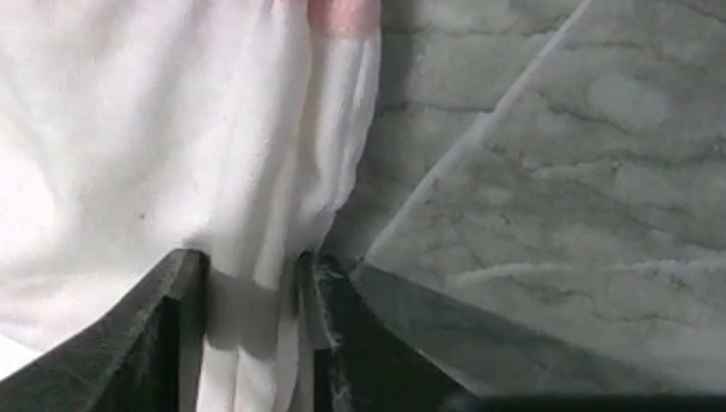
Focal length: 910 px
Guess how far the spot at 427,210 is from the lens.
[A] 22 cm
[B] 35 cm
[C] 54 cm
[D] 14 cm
D
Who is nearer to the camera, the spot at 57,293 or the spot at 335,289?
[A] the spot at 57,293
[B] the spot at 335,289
B
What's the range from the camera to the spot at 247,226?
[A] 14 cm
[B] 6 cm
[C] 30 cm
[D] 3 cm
A
